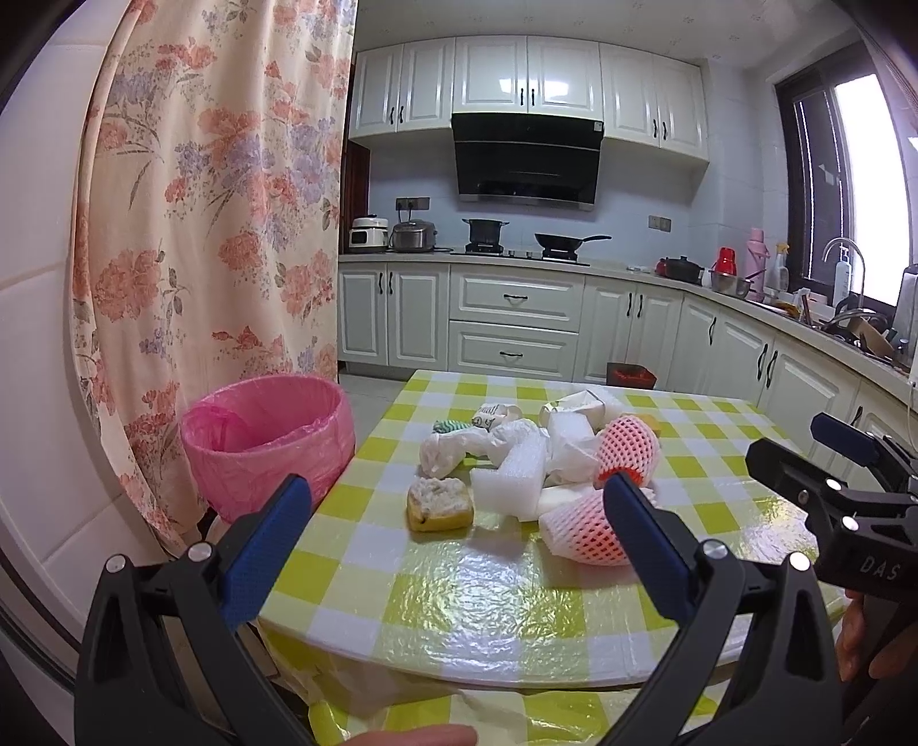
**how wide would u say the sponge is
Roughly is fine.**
Maybe 0.07 meters.

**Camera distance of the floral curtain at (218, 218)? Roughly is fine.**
About 0.45 meters.

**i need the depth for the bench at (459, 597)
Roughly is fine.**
Estimated at 0.27 meters.

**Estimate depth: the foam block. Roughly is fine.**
It's about 0.33 meters away.

